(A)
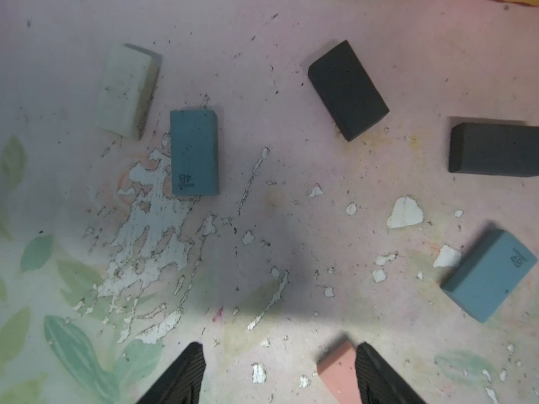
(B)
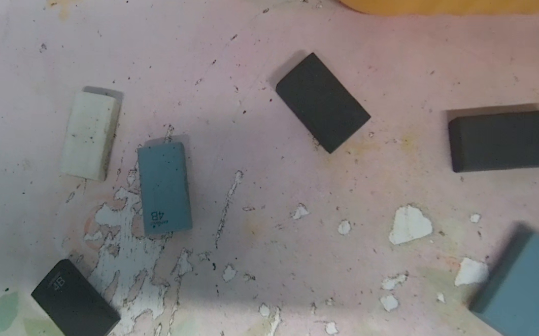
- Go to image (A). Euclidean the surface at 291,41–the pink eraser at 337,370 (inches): 7
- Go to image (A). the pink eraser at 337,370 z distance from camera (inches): 5
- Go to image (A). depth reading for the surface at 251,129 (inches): 5
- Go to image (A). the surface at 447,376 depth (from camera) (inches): 5
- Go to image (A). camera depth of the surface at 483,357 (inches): 5
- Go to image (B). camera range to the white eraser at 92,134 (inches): 7
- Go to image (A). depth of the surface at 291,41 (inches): 5
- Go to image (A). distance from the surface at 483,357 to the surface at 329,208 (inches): 5
